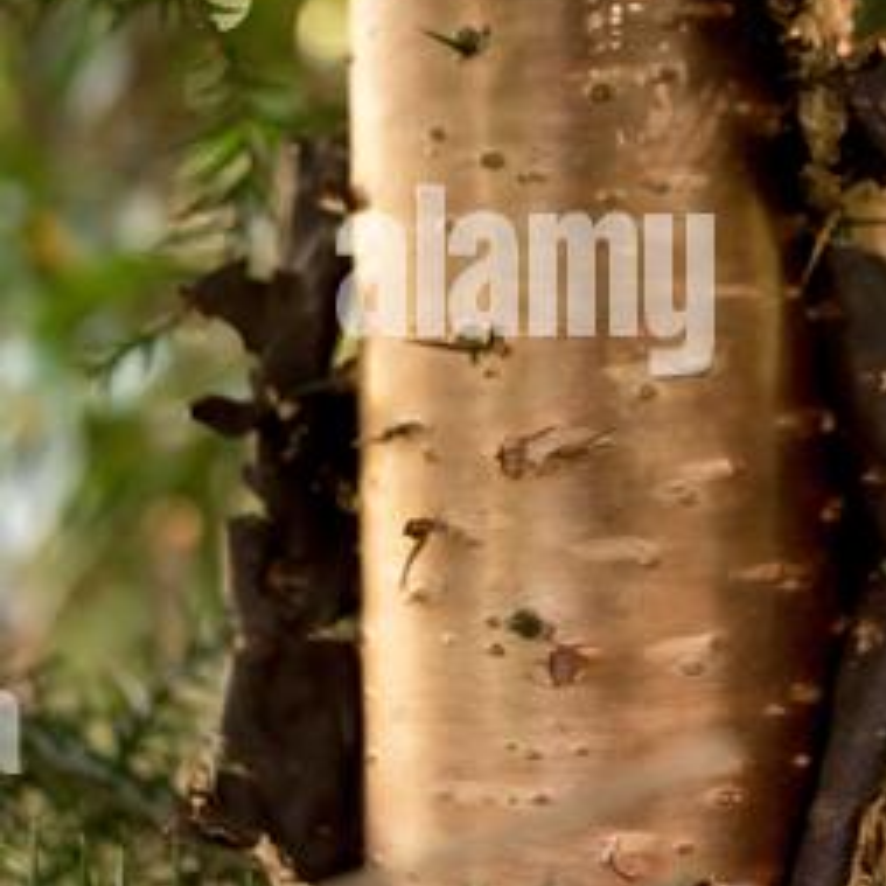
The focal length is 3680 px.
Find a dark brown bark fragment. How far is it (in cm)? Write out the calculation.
Location: (292, 548)
Edges: (292, 877), (299, 148)
Apparent span = sqrt((299 - 292)^2 + (877 - 148)^2) = 729 px
Physical span ≈ 24.0 cm
Depth = focal length * physical span / apparent span = 3680 * 24.0 / 729 = 121.2 cm
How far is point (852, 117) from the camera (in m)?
1.155
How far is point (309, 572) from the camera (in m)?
1.211
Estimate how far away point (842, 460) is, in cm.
116.8
